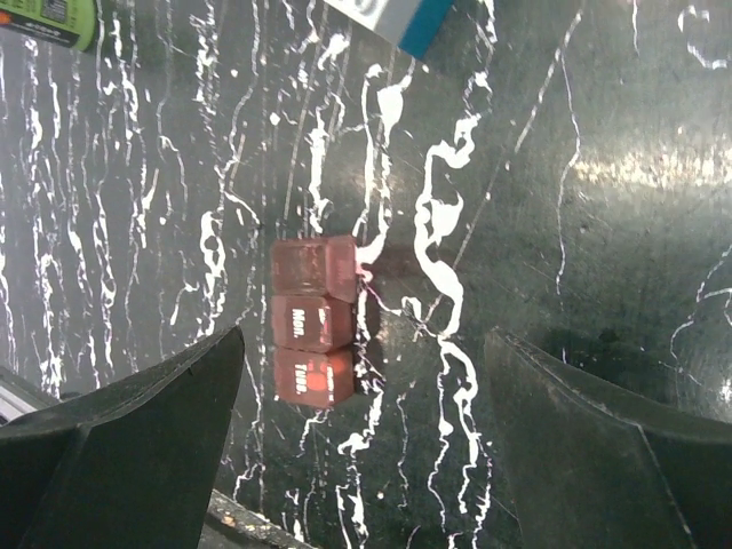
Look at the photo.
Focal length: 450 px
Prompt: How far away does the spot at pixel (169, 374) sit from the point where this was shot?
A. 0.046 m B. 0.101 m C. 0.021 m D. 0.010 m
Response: B. 0.101 m

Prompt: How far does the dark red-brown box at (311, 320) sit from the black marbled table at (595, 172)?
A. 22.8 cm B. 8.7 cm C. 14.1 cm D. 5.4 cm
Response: C. 14.1 cm

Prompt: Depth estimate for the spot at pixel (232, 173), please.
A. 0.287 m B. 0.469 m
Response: A. 0.287 m

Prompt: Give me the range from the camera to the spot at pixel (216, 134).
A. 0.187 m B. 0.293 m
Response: B. 0.293 m

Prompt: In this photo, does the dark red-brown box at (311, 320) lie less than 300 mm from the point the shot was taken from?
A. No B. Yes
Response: B. Yes

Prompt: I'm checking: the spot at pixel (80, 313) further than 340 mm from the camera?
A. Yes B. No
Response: A. Yes

